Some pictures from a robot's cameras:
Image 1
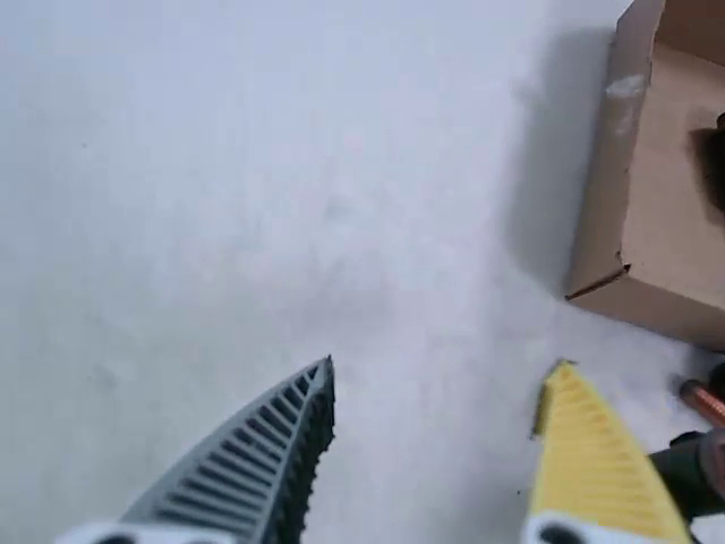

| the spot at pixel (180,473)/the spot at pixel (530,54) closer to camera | spot at pixel (180,473) |
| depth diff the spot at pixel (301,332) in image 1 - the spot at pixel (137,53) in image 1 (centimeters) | -2.9 |
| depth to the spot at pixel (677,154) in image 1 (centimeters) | 23.3 |
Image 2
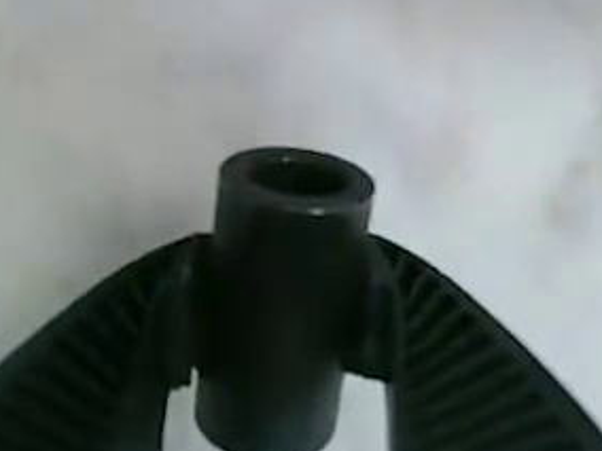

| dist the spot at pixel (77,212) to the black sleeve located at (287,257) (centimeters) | 4.7 |
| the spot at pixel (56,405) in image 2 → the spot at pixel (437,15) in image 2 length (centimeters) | 7.9 |
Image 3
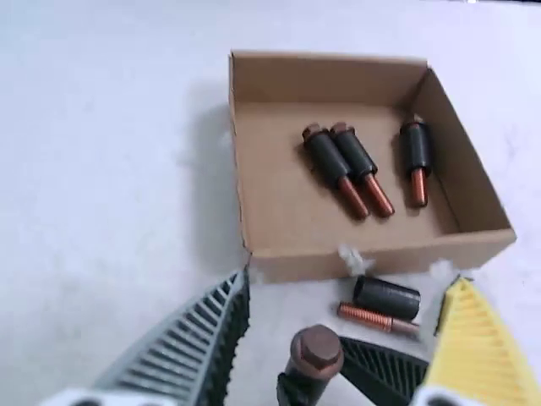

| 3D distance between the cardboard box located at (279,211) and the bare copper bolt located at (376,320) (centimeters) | 8.9 |
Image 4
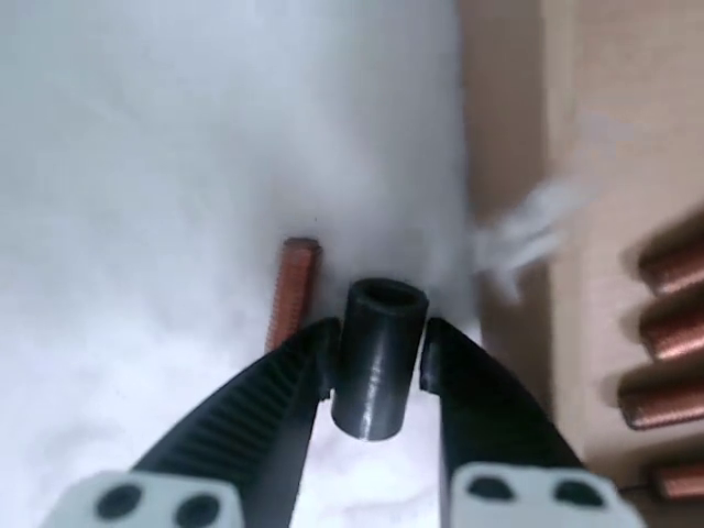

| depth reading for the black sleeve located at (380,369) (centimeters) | 11.5 |
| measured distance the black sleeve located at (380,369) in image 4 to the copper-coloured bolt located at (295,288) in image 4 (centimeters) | 2.7 |
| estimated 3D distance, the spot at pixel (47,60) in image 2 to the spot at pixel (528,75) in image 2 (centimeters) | 7.2 |
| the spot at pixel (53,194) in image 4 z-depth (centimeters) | 10.6 |
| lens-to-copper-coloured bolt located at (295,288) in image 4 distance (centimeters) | 11.5 |
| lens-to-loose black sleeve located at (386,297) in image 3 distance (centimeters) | 21.5 |
